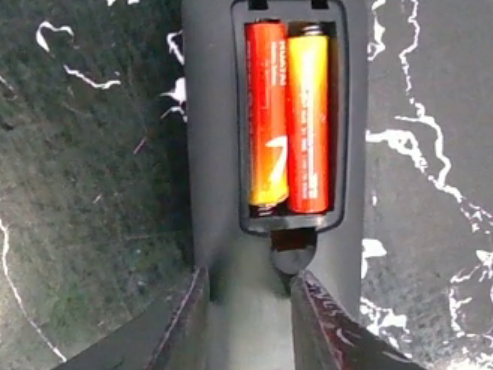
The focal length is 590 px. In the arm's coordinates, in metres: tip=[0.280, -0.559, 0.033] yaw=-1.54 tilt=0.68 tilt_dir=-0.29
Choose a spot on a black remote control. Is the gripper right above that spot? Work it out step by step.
Black remote control: at (271, 220)
Spot straight below the gripper: (247, 278)
Error right in the picture: about 0.004 m
Error up in the picture: about 0.016 m
Picture right, in the arm's axes = (cos(yaw), sin(yaw)) = (cos(-1.54), sin(-1.54)) = (0.031, -1.000)
Picture up, in the arm's axes = (-sin(yaw), cos(yaw)) = (1.000, 0.031)
Move = error right * picture right + error up * picture up = 0.004 * (0.031, -1.000) + 0.016 * (1.000, 0.031) = (0.016, -0.004) m
New position = tip + move = (0.280, -0.559) + (0.016, -0.004) = (0.296, -0.563) m
Distance to move = sqrt(0.016^2 + (-0.004)^2) = 0.016 m
Lined up (within 0.02 m)? 0.016 < 0.02, so yes
